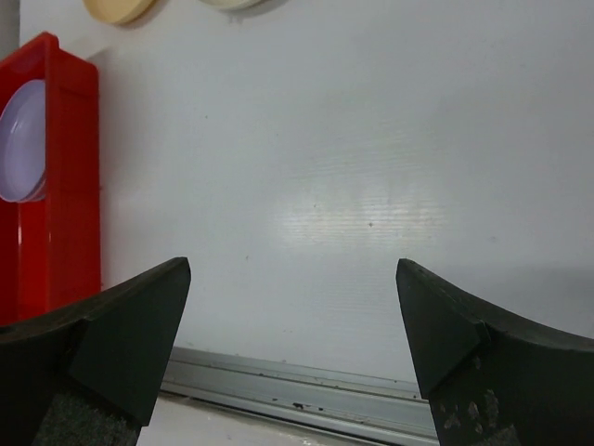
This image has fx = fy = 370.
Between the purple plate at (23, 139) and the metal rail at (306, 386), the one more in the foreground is the metal rail.
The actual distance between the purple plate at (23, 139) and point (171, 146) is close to 13 inches.
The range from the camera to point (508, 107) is 11 inches.
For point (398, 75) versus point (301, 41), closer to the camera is point (398, 75).
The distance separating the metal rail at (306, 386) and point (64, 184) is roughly 16 inches.
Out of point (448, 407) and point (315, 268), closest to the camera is point (448, 407).
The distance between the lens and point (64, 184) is 19 inches.
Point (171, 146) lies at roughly 18 inches from the camera.
